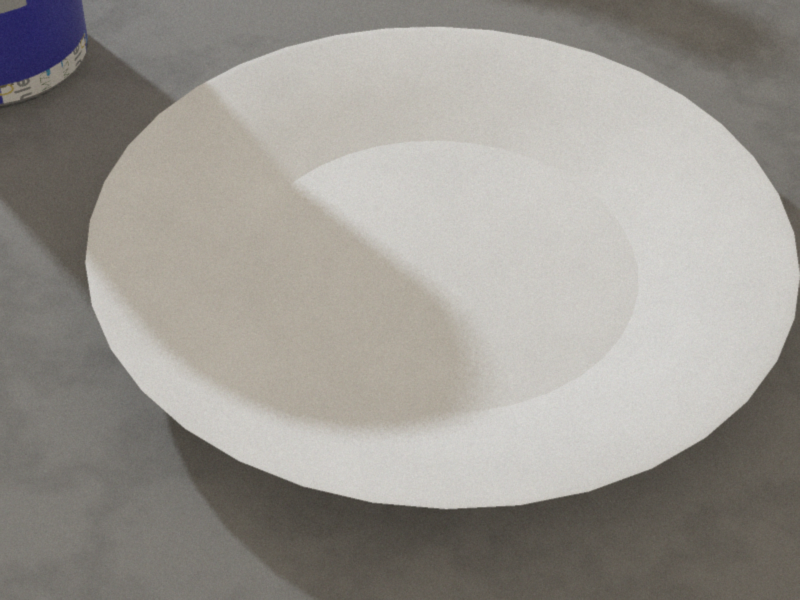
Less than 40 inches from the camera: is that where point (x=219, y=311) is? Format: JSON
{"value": true}
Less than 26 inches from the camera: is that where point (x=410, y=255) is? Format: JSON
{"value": true}
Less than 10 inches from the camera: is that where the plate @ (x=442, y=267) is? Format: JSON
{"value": false}
